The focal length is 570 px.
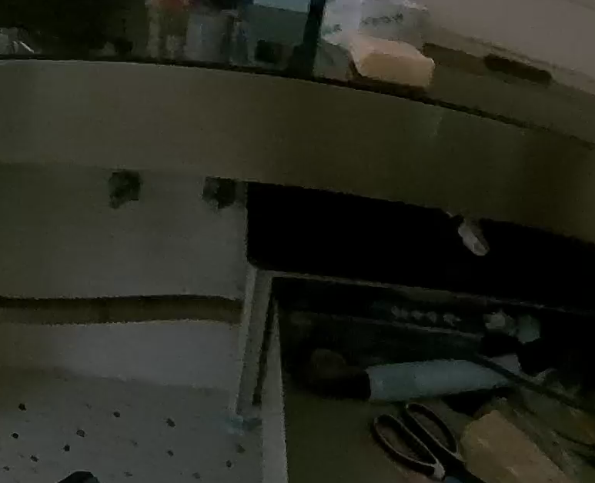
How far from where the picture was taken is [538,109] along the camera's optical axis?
0.380 m

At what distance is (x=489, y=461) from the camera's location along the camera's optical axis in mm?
462

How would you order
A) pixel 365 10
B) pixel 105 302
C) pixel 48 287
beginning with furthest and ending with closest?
1. pixel 48 287
2. pixel 105 302
3. pixel 365 10

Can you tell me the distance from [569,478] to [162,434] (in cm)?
73.0

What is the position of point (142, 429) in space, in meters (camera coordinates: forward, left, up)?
(0.976, 0.283, -0.338)

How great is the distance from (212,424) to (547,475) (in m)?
0.706

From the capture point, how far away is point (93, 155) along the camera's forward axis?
32.8 centimetres

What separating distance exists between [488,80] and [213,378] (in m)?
0.838

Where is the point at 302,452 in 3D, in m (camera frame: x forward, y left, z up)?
(0.455, -0.005, -0.175)

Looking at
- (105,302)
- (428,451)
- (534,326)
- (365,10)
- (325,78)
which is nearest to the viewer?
(325,78)

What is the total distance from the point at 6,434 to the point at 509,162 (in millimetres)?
942

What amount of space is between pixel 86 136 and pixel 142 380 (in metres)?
0.850

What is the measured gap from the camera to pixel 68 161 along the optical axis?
32.9cm

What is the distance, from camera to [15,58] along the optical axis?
0.294 meters

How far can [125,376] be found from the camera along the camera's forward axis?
3.528ft

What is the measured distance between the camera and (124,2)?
0.480m

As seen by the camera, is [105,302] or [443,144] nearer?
[443,144]

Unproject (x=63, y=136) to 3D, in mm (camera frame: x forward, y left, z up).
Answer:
(320, 138, 67)

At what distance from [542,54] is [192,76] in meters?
0.378

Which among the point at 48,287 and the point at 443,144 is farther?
the point at 48,287

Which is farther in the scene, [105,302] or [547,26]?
[105,302]

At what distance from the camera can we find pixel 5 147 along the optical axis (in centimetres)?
31.9

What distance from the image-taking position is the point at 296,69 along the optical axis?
32.7 cm
